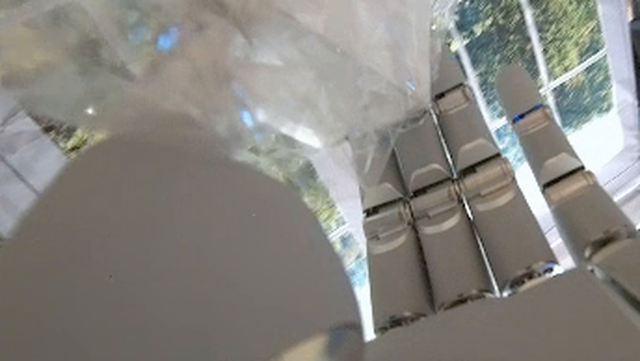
Say which is nearer to the lens: the spot at (56, 147) or the spot at (560, 47).
The spot at (56, 147).

Say the depth of the spot at (570, 17).
~62.9 centimeters.

What is the Euclidean distance between the spot at (570, 17) and the spot at (560, 47)?
~4.5 centimeters.

Distance of the spot at (56, 147) relative to the spot at (493, 51)?
~59.5 centimeters.

